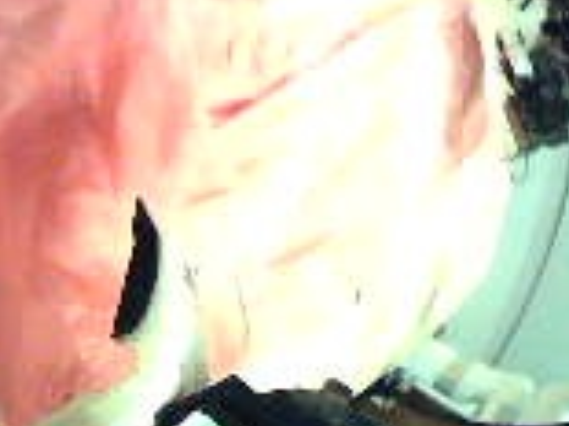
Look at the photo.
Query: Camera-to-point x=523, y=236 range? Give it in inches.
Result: 39.0
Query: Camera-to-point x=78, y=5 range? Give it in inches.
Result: 3.2
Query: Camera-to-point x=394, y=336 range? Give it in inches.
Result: 17.8
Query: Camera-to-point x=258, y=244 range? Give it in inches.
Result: 7.2
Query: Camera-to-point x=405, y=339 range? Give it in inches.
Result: 19.6
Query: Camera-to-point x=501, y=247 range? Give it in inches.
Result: 42.7
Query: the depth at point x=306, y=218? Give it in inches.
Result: 7.7
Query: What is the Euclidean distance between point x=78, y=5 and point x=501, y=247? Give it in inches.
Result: 58.2
